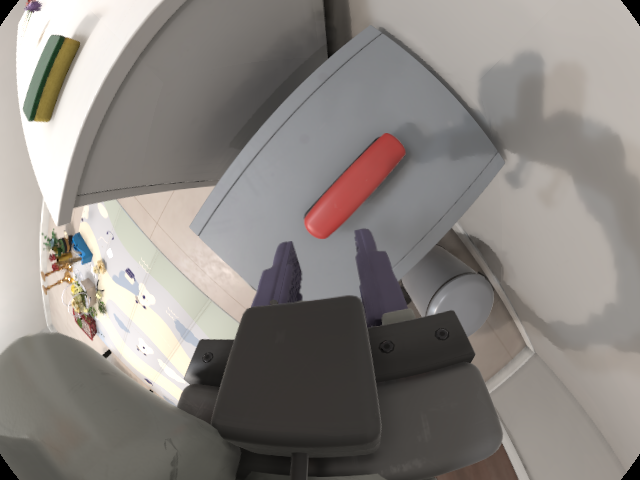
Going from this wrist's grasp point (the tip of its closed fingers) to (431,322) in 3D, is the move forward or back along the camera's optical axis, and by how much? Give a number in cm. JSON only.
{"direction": "back", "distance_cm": 9.3}

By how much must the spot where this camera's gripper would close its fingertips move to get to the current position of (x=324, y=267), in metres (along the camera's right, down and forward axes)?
(0.001, 0.029, 0.154)

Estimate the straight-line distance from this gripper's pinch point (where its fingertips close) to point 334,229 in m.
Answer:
0.09

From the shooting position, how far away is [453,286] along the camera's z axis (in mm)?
574

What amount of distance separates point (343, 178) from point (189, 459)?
0.23 metres

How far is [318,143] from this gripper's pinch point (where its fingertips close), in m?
0.17

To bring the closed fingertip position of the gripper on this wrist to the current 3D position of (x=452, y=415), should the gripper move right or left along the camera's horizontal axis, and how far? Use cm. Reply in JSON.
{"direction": "right", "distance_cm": 2.7}

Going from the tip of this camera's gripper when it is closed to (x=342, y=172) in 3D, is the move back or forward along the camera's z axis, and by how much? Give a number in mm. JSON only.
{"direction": "forward", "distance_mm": 120}

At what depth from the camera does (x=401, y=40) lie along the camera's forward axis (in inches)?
9.18

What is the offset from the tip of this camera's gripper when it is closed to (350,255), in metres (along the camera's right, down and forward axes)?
(0.036, 0.012, 0.147)

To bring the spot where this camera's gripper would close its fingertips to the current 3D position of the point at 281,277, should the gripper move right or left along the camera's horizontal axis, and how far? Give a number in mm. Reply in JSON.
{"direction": "left", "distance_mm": 25}

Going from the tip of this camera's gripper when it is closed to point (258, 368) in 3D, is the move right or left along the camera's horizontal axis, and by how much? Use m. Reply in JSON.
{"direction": "left", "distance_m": 0.017}

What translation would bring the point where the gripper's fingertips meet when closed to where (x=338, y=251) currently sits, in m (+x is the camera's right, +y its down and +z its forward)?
(0.020, 0.007, 0.147)

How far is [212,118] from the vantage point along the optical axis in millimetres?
299

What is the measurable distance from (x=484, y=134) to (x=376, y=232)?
218mm

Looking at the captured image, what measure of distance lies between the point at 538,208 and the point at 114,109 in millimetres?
592

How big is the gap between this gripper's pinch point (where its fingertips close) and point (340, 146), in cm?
16.9

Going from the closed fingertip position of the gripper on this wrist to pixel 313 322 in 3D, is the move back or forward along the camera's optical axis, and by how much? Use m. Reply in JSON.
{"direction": "back", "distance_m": 0.109}

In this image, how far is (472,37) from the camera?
0.459 feet

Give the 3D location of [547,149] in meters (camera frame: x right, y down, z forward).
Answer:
(0.282, -0.112, 0.172)
